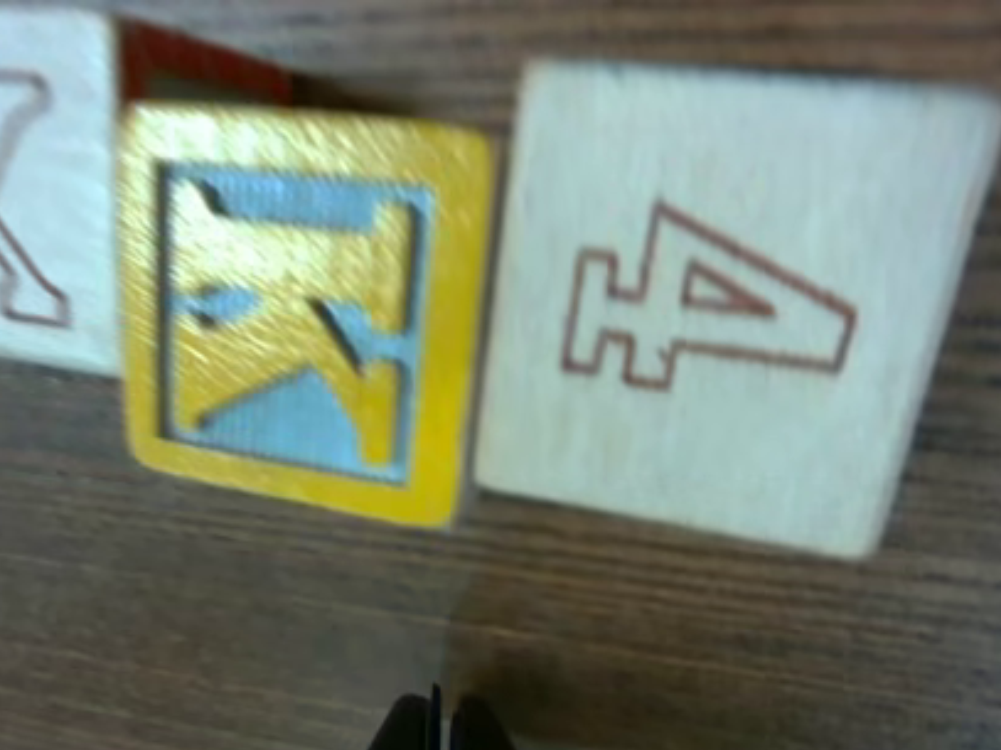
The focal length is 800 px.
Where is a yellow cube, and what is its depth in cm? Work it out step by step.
Pixel: (306, 217)
Edges: (274, 496), (312, 114)
Apparent size = √((312 − 274)² + (496 − 114)²) = 384 px
True size ≈ 2.9 cm
Depth = focal length × true size / apparent size = 800 × 2.9 / 384 = 6.0 cm
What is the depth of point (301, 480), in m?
0.064
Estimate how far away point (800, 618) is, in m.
0.086
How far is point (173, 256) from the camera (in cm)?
6.2
